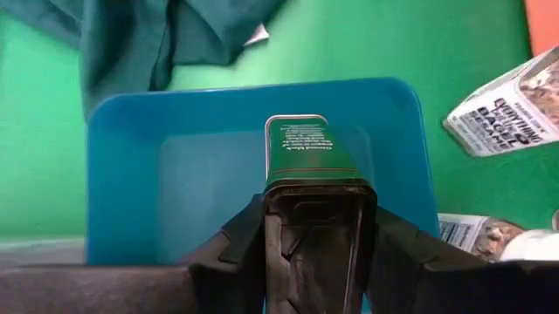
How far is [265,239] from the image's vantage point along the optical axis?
78 mm

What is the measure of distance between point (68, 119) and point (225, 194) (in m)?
0.14

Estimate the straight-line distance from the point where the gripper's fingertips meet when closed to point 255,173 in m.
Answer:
0.11

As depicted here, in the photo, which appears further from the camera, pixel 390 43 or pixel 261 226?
pixel 390 43

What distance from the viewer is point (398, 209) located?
19.1 centimetres

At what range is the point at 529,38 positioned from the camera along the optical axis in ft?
0.81

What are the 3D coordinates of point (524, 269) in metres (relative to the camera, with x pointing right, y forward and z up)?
(0.031, 0.036, -0.014)

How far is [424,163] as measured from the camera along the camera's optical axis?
0.16 metres

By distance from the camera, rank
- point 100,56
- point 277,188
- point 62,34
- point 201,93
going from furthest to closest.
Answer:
point 62,34, point 100,56, point 201,93, point 277,188

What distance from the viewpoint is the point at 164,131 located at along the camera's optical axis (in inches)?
7.84

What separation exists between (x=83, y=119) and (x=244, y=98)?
0.471 ft

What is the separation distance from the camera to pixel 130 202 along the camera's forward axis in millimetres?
180

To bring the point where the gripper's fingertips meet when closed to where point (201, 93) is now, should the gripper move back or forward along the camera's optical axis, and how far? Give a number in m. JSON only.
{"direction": "forward", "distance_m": 0.050}

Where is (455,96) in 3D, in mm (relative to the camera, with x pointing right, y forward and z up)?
(145, 235, 53)

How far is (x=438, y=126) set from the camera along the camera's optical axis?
0.23 meters

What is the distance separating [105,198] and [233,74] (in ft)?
0.43

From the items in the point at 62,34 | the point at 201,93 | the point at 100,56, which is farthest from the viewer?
the point at 62,34

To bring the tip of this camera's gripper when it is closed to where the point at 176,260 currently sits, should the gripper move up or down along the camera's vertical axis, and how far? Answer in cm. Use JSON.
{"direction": "down", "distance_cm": 5.5}

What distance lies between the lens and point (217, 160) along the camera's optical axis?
0.22m

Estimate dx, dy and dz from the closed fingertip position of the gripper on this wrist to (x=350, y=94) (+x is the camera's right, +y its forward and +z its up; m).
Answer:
(0.032, 0.066, 0.059)

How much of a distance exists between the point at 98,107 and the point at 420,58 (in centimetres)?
24.2

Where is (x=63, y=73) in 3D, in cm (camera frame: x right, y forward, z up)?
(-17.6, 22.5, 6.9)

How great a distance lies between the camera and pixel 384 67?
9.31 inches

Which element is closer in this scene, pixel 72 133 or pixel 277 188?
pixel 277 188

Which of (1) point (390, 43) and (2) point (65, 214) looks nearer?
(2) point (65, 214)

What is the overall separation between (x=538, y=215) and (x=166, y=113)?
0.29 metres

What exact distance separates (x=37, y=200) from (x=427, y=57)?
331 mm
